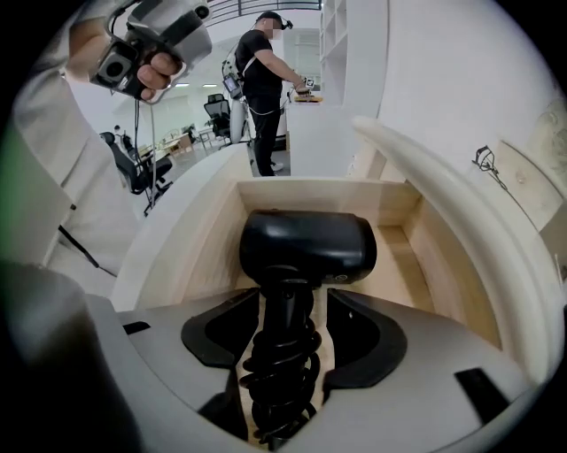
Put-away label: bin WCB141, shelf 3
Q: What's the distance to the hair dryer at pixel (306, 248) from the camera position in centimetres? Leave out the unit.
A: 10.5
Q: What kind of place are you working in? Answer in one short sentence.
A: It is a bright indoor room with white walls and office chairs.
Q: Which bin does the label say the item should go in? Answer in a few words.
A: Bin WCB141
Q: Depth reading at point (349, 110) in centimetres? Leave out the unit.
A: 69.0
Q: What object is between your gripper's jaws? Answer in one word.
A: Hairdryer
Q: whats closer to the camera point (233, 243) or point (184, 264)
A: point (184, 264)
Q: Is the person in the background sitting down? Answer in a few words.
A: No, they're standing.
